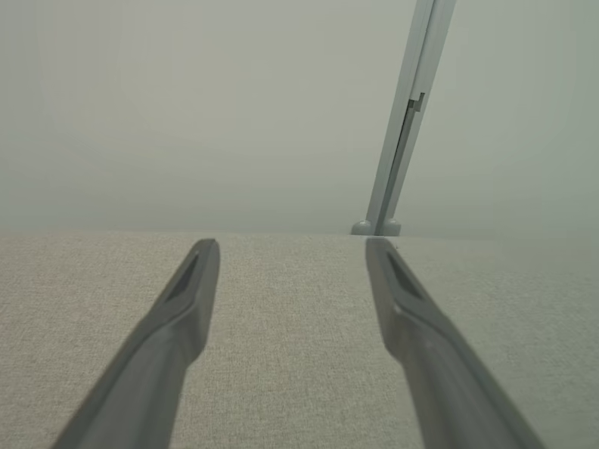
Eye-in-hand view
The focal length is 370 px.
Of point (211, 388) and point (166, 196), the one with the larger depth is point (166, 196).
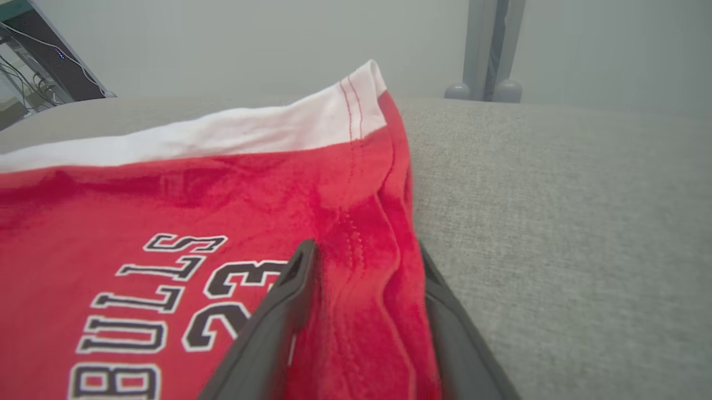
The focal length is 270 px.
Of point (199, 231) and point (624, 77), the one with the larger depth is point (624, 77).
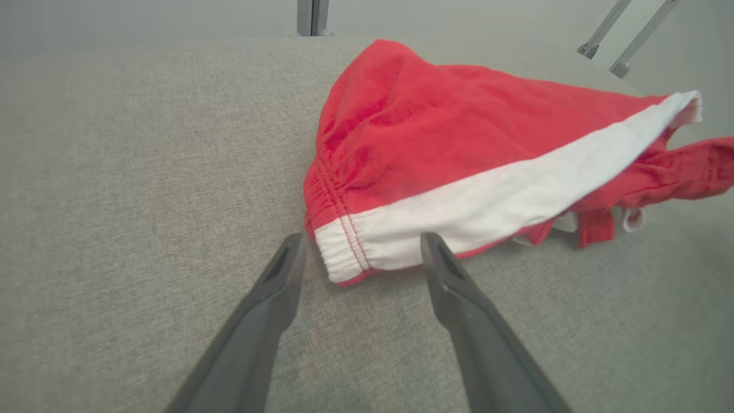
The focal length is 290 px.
Of point (181, 73) and point (574, 321), the one with the larger depth is point (181, 73).
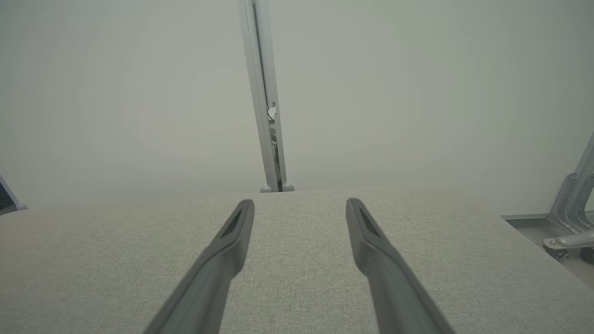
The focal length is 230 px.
Of point (151, 220) and point (173, 135), the one with the larger depth is point (173, 135).
